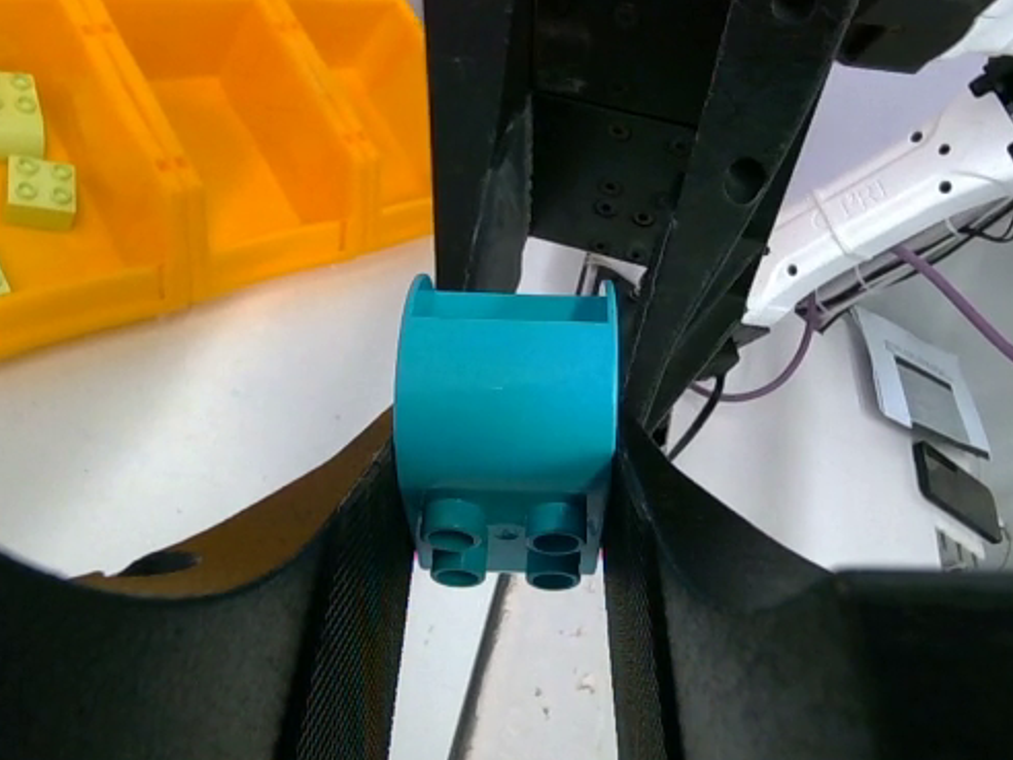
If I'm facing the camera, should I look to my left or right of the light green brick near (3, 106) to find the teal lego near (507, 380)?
left

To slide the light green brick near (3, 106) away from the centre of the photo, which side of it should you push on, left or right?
right

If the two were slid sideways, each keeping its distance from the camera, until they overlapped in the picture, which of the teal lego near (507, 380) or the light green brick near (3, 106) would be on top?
the teal lego

